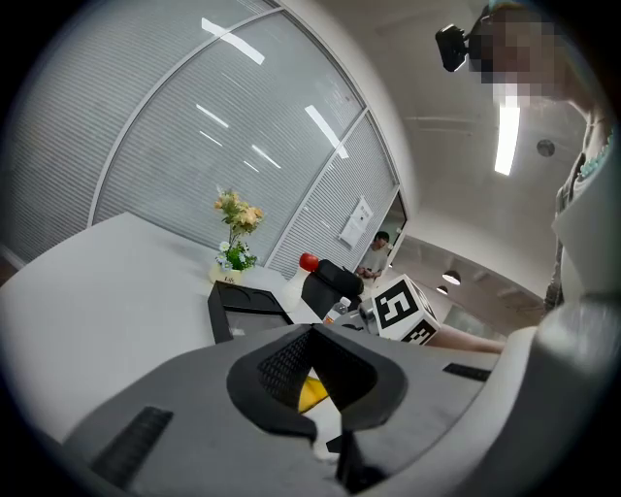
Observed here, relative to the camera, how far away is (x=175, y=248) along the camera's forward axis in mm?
502

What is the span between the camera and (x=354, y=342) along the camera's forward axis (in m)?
0.076

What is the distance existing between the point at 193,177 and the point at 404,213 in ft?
9.047

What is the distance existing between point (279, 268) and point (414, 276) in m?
4.259

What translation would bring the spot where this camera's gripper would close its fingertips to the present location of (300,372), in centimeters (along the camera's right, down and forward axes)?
(-1.6, 2.9, -2.8)

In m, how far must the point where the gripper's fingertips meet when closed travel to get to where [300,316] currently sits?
0.581

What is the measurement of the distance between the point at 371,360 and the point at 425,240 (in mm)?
2914

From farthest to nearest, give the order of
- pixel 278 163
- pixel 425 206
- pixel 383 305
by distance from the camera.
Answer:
pixel 425 206
pixel 278 163
pixel 383 305

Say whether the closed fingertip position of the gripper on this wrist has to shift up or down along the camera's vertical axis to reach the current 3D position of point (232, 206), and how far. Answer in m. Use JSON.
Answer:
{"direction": "up", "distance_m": 0.207}

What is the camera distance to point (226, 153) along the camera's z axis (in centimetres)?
64.2

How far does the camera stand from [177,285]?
343mm

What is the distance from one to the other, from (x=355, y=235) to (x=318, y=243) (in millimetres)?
502

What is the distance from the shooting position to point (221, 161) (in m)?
0.644

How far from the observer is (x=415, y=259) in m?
3.622

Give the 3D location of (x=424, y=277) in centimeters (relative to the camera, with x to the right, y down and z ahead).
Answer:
(322.7, 78.2, 358.6)

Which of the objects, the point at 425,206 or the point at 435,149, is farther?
the point at 425,206

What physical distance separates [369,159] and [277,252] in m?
1.257

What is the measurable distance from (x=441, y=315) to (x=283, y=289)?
16.527ft

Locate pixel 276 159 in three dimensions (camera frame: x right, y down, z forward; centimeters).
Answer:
(-22.3, -55.8, 80.9)

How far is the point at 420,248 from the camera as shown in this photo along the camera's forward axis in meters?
3.227

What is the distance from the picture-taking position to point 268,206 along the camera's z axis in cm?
90.0

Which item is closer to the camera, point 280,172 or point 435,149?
point 280,172

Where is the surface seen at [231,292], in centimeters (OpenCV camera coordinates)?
(-22.8, 12.1, 37.6)

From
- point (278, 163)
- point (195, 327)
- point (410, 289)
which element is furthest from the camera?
point (278, 163)

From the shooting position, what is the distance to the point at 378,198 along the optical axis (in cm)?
160.5

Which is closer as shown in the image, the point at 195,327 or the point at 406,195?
the point at 195,327

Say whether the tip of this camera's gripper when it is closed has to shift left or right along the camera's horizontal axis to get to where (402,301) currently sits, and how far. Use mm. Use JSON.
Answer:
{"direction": "right", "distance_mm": 104}
